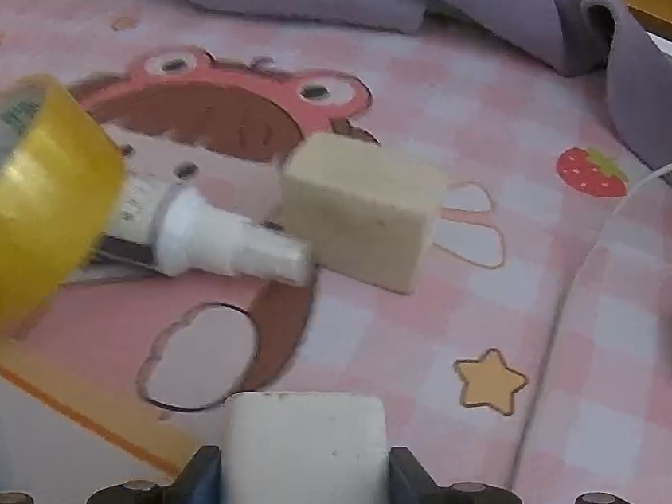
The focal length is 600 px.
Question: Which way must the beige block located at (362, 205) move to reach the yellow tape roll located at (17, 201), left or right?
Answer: left

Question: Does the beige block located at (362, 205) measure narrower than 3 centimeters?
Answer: no

